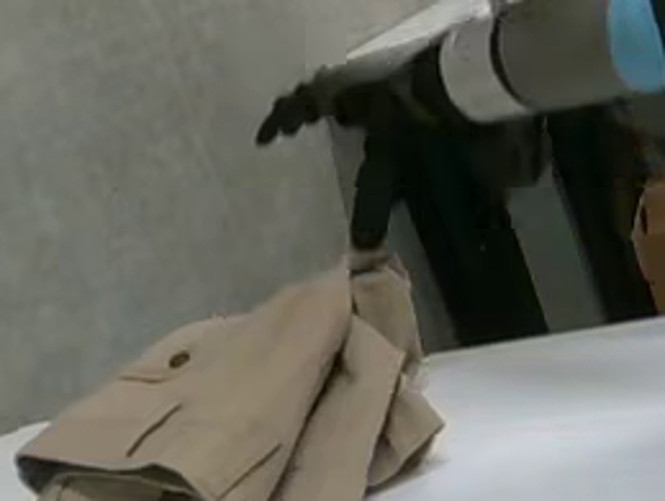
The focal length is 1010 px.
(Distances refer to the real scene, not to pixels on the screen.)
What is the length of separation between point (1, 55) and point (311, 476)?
2.177ft

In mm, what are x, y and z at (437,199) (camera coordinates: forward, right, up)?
(1845, 185, 96)

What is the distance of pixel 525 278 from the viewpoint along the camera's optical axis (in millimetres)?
1847

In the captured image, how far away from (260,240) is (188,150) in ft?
0.635

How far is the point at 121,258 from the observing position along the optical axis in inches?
45.46

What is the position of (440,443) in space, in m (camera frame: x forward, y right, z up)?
(0.614, 0.061, -0.112)

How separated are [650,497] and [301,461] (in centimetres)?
18.0

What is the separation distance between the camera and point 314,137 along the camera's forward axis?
1687mm

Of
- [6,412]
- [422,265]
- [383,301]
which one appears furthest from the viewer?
[422,265]

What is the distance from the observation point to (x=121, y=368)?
1114 millimetres

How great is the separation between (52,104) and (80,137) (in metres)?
0.055

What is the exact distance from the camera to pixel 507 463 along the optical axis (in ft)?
1.865

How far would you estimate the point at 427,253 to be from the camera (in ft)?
6.204

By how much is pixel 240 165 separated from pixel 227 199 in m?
0.071

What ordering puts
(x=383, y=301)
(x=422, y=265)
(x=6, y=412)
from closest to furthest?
1. (x=383, y=301)
2. (x=6, y=412)
3. (x=422, y=265)

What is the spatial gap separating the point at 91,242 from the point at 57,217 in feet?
0.186

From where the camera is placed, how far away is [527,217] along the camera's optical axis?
167.6 cm

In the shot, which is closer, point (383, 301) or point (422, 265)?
point (383, 301)

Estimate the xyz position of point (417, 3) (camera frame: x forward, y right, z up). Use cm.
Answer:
(233.5, 19.4, 57.5)

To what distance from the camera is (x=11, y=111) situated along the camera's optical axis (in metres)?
1.025

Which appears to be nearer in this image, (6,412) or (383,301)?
(383,301)

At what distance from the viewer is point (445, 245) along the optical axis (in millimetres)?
1872
